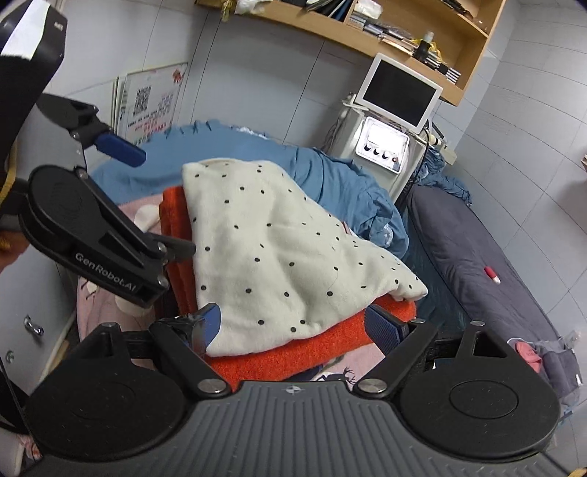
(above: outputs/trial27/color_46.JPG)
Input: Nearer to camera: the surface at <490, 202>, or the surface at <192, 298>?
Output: The surface at <192, 298>
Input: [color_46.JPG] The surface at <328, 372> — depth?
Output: Roughly 43.0 cm
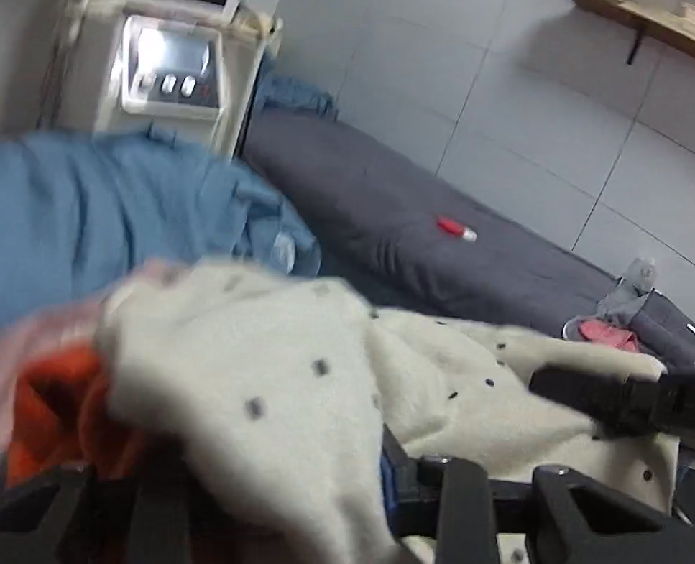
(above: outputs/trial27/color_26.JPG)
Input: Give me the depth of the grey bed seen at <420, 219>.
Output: Roughly 139.1 cm
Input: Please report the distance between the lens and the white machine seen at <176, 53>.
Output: Roughly 101.1 cm
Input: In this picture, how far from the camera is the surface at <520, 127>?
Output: Roughly 172.2 cm
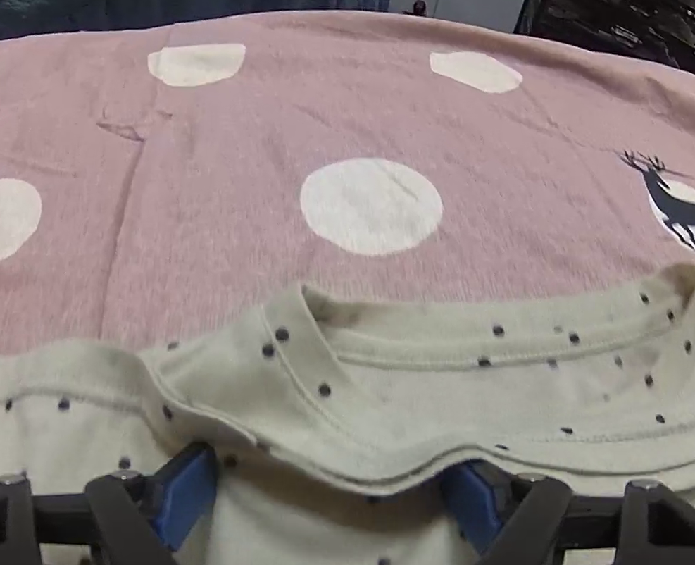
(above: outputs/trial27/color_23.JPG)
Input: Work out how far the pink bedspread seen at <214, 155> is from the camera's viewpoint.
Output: Roughly 26.4 cm
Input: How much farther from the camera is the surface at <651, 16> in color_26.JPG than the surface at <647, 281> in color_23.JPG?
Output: 100.2 cm
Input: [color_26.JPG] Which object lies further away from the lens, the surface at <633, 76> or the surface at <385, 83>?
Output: The surface at <385, 83>
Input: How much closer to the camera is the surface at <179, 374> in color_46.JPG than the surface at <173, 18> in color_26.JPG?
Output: 101.3 cm
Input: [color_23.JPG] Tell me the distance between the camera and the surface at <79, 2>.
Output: Roughly 70.7 cm
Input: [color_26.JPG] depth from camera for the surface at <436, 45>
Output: Roughly 187.3 cm
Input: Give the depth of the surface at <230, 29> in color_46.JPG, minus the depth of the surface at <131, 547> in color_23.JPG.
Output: 108.8 cm
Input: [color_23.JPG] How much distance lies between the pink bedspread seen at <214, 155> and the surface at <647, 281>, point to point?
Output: Roughly 22.3 cm
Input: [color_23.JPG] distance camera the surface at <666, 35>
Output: Roughly 77.2 cm
